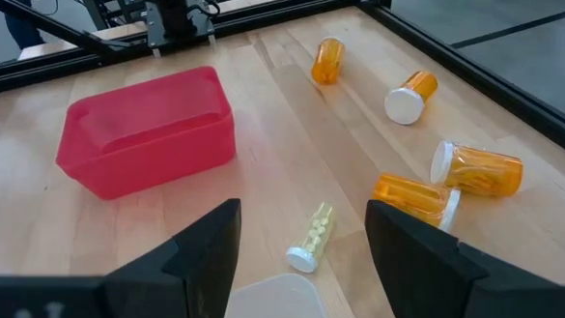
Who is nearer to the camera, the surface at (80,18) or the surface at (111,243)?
surface at (111,243)
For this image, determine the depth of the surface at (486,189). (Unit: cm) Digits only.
30.2
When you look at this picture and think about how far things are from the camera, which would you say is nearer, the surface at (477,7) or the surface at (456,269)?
surface at (456,269)
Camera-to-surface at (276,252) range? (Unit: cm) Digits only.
28.6
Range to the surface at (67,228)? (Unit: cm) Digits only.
32.2
